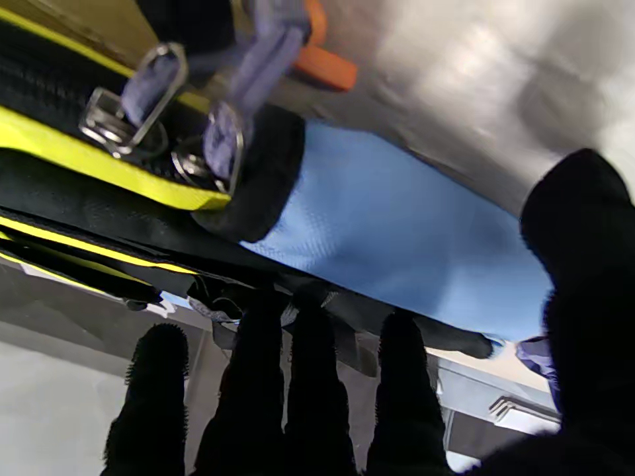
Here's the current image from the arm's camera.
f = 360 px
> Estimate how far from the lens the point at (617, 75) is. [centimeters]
7.1 centimeters
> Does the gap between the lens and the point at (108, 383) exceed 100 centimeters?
No
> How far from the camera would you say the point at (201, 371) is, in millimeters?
504 millimeters
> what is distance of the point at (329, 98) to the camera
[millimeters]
103 millimeters
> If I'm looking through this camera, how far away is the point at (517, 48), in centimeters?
7.2 centimeters
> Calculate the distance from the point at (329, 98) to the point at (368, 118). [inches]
0.5 inches
